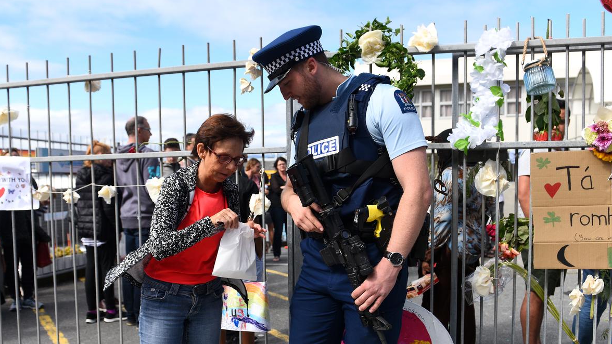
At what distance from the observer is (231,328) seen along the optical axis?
9.25 feet

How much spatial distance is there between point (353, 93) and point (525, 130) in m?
16.5

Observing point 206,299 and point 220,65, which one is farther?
point 220,65

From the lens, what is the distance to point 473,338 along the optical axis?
3690 mm

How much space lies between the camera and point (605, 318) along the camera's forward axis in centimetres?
487

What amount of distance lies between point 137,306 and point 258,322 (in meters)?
2.74

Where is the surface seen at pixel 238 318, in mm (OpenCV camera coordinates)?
(-392, 845, 2829)

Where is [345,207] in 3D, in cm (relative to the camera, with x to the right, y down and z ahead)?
(17, 15, 208)

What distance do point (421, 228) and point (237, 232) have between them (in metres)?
0.87

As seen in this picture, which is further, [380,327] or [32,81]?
[32,81]

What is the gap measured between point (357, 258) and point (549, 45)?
168cm

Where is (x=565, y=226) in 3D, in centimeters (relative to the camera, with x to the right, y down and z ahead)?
(139, 29, 265)

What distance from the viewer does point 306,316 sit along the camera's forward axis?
2176 millimetres

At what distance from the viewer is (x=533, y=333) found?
367 centimetres

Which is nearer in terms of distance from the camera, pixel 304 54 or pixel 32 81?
pixel 304 54

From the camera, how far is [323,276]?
213cm

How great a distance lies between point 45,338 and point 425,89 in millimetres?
12375

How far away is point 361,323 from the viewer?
2.03 meters

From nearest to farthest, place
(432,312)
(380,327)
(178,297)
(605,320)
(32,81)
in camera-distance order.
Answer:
1. (380,327)
2. (178,297)
3. (432,312)
4. (32,81)
5. (605,320)

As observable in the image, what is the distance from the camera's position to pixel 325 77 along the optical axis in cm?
222

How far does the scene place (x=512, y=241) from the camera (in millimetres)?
2908

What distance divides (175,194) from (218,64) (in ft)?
3.32

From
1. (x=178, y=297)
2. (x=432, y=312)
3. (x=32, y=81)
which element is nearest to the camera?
(x=178, y=297)
